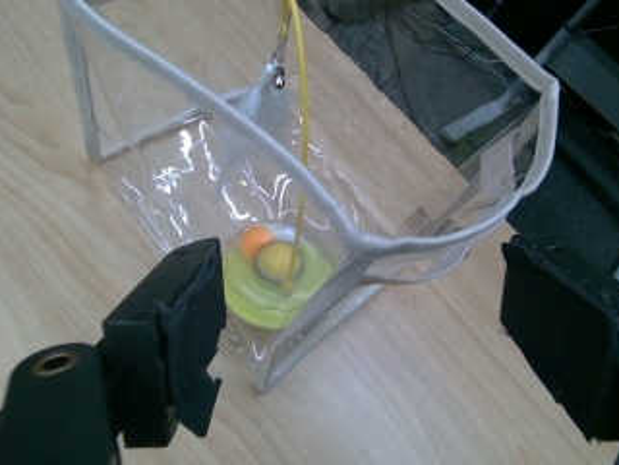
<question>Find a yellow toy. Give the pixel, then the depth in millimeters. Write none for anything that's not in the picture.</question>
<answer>(273, 281), 357 millimeters</answer>
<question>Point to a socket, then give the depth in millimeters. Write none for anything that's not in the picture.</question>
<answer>none</answer>
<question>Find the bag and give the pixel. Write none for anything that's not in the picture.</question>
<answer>(163, 146)</answer>
